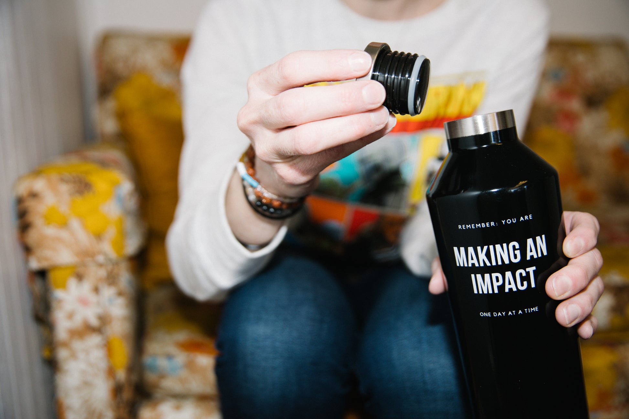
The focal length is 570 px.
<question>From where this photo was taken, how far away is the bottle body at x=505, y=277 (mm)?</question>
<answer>353 millimetres</answer>
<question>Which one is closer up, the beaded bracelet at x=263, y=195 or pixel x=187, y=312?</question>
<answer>The beaded bracelet at x=263, y=195</answer>
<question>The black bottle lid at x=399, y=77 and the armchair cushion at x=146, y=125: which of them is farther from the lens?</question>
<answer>The armchair cushion</answer>
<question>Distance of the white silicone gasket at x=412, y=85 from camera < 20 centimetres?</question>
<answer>No</answer>
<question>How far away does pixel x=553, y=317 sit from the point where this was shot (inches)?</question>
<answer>14.5 inches</answer>
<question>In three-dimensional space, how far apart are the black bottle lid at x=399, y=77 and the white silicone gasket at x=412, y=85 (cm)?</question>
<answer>0.9 centimetres</answer>
